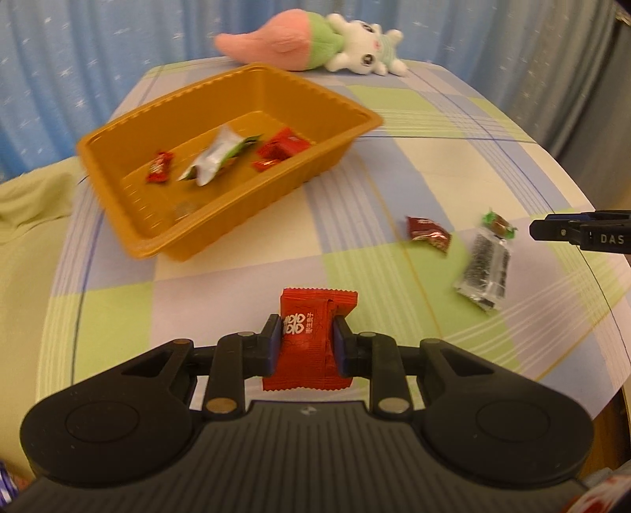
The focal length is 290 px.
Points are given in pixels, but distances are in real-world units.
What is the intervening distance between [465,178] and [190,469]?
401mm

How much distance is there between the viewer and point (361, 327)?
0.708 feet

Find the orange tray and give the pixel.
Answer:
(336, 155)

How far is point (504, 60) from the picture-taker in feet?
2.225

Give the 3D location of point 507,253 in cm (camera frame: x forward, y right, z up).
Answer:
(24.3, 19.7, -0.3)

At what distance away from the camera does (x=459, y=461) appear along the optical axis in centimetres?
3.9

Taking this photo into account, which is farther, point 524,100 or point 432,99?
point 524,100

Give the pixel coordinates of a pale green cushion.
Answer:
[24, 221]

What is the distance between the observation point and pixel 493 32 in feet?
2.116

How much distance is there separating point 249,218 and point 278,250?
4.6 centimetres

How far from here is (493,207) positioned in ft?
1.026

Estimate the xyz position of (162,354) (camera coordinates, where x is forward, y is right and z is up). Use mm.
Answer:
(83, -47, -34)

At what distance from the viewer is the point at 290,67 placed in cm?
48.7

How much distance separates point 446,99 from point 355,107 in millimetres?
345

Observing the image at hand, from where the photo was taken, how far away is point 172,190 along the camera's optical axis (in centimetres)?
28.4

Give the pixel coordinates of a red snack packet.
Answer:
[312,336]

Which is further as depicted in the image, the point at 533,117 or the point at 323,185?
the point at 533,117

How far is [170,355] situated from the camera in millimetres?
83

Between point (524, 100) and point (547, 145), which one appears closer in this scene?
point (524, 100)
